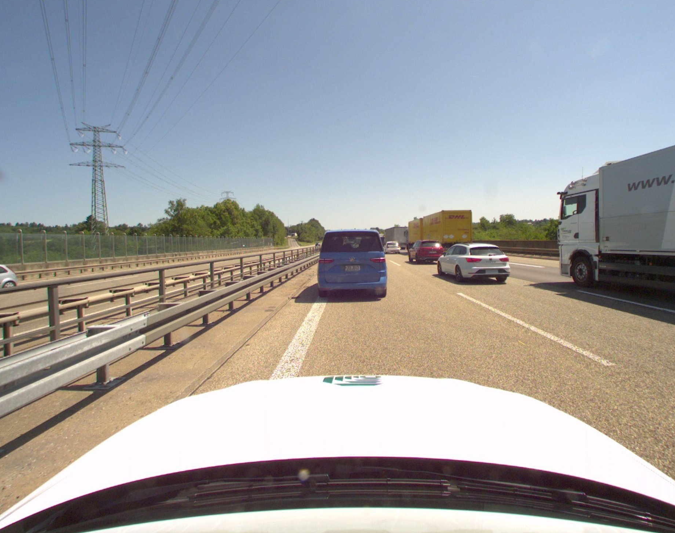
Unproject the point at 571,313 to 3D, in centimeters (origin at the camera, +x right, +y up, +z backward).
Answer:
(474, -93, -719)

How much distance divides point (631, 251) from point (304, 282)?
979 cm

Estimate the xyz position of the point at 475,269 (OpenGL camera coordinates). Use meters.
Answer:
(4.79, -0.09, -12.29)

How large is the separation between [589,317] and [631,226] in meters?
4.05

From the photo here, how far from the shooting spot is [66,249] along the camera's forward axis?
1210 inches

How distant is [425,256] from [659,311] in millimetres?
16127

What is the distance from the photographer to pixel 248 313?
7.41m

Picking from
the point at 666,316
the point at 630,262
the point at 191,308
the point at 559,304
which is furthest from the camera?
the point at 630,262

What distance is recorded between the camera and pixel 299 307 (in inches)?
333

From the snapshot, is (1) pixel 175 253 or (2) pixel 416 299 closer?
(2) pixel 416 299

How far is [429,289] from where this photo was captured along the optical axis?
11059 millimetres

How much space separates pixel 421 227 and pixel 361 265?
30.3m

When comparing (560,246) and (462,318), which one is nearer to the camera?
(462,318)

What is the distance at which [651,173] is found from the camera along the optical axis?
834 cm

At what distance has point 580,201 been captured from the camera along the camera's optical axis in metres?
11.2

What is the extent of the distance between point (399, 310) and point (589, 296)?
5.39 meters

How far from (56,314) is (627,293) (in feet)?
43.5

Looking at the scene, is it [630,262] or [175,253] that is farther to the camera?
[175,253]

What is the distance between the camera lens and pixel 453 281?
13.2 metres

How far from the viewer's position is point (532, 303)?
27.5 feet

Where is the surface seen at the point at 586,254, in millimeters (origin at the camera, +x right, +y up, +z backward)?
(8295, 403, -11647)

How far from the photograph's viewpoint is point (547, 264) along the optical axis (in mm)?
21056

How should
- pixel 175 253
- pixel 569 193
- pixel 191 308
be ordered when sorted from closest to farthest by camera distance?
pixel 191 308
pixel 569 193
pixel 175 253
